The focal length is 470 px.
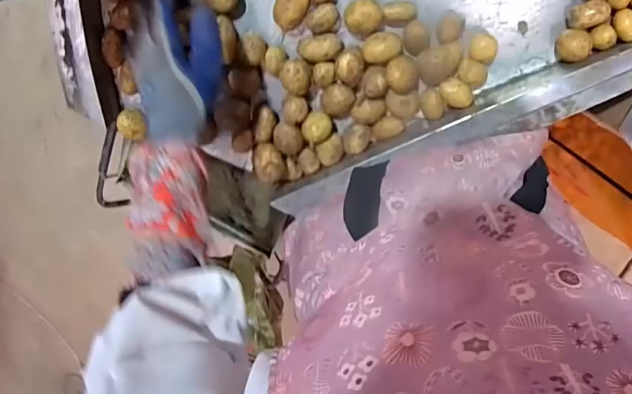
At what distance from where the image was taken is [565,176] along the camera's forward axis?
1176 millimetres

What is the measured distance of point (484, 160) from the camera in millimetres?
433

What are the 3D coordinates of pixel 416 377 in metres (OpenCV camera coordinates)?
(0.040, 0.081, 0.196)

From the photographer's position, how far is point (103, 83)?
0.509 m

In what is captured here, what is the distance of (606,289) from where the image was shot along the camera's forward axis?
219 millimetres

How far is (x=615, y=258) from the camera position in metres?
0.987

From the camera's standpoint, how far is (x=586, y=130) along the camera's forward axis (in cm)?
119.9

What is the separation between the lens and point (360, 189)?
434 millimetres

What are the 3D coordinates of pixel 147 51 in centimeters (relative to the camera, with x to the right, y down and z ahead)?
(-16.3, -12.6, 40.4)

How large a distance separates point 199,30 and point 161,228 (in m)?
0.177

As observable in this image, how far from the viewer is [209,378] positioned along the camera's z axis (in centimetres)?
29.2

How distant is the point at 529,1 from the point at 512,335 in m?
0.435

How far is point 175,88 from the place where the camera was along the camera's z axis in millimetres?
394

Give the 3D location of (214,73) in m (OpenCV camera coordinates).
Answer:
(-0.099, -0.110, 0.425)
